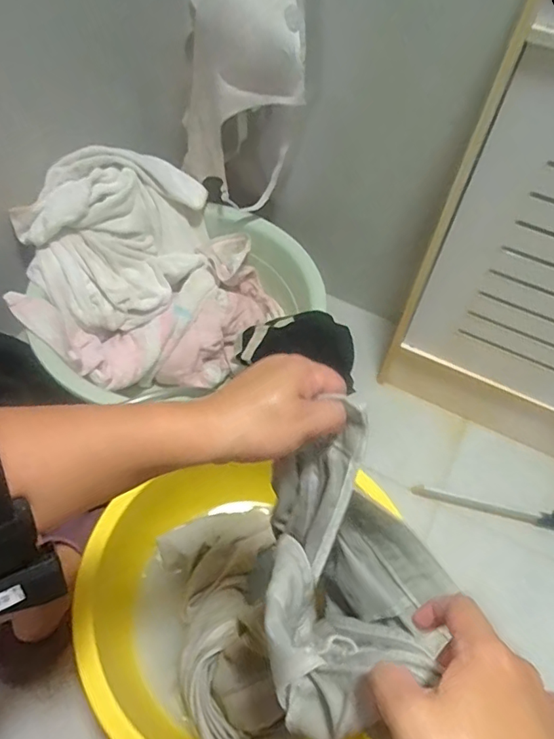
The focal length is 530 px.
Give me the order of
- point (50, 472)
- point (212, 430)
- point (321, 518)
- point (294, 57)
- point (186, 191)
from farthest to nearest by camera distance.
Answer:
point (186, 191) → point (294, 57) → point (321, 518) → point (212, 430) → point (50, 472)

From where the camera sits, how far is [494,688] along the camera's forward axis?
255 mm

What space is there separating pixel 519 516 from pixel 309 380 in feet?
2.126

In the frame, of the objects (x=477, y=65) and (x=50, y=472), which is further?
(x=477, y=65)

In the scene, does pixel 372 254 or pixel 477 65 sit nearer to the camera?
pixel 477 65

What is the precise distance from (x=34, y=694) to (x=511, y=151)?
858 millimetres

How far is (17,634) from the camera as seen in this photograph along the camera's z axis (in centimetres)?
64.3

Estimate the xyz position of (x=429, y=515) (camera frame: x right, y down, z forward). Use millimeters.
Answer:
(239, 230, 843)

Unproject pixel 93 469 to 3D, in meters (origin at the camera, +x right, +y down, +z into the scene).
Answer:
(-0.104, 0.056, 0.293)

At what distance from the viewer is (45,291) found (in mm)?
825

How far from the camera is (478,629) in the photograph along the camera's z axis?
0.283 m

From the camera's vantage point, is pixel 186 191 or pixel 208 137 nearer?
pixel 208 137

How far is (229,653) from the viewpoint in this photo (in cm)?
53.2

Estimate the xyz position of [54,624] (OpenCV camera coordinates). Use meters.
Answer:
(-0.281, 0.321, 0.657)

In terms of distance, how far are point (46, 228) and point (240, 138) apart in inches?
13.68

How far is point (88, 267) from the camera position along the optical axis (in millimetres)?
838

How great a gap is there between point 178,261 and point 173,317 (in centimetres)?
11.4

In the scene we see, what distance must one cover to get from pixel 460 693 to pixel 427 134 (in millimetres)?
778

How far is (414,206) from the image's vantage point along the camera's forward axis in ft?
2.953

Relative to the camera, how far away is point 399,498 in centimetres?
85.2

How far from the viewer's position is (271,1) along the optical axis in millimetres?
681

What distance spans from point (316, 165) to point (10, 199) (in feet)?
1.633

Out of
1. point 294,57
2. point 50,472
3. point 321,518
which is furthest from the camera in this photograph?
point 294,57
